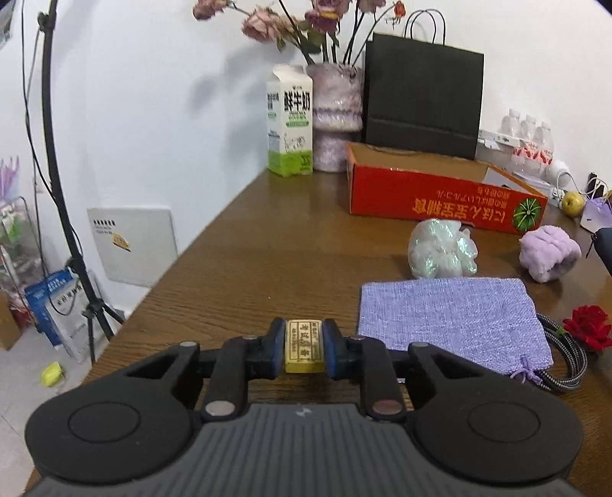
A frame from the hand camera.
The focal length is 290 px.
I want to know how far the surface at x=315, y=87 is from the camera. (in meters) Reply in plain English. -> Depth: 0.507 metres.
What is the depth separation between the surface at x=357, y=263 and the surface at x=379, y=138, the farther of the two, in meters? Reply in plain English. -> My estimate is 0.273 metres.
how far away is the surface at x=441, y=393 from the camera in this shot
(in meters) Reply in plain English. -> I'd say 0.061 metres.
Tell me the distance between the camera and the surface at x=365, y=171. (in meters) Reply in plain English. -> 0.349 metres.
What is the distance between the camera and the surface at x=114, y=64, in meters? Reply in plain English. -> The depth is 0.589 metres.
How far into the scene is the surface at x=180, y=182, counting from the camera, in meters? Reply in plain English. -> About 0.771 metres.
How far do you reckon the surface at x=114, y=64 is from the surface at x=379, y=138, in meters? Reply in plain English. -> It comes to 0.825 metres.
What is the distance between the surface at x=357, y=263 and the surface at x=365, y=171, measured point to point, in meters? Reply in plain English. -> Close to 0.138 metres.
